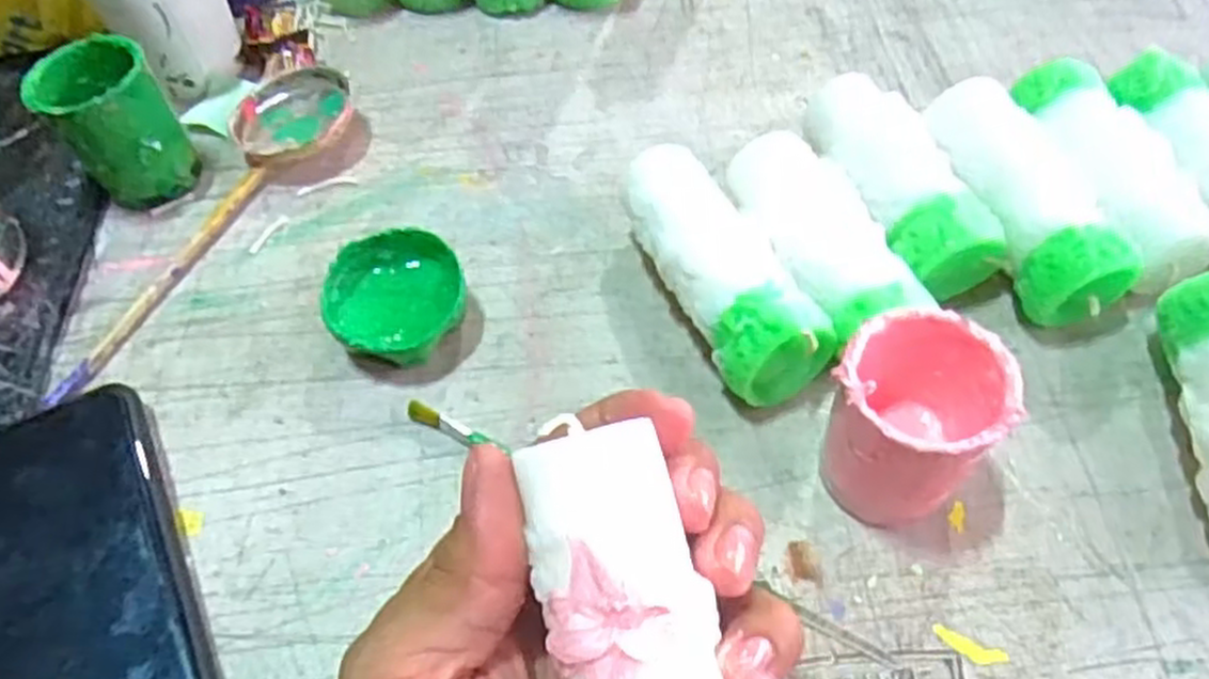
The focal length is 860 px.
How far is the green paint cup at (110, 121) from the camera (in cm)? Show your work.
Opposite edges: (66, 43), (158, 206)
True size ≈ 8.4 cm
Apparent size = √((158 − 66)² + (206 − 43)²) = 187 px
Distance = focal length × true size ÷ apparent size = 860 × 8.4 ÷ 187 = 38.6 cm
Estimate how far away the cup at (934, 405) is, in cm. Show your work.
Opposite edges: (903, 308), (903, 525)
True size ≈ 7.0 cm
Apparent size = 525 − 308 = 217 px
Distance = focal length × true size ÷ apparent size = 860 × 7.0 ÷ 217 = 27.7 cm
